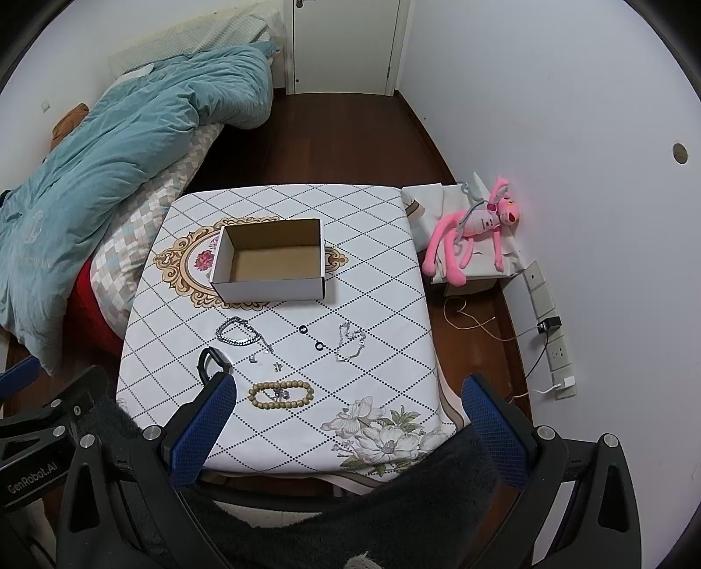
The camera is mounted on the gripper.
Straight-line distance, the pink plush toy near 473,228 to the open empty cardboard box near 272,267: 27.5 in.
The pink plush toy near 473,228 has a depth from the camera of 32.9 in.
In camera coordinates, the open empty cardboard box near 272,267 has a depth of 18.7 in.
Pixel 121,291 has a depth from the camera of 16.8 in.
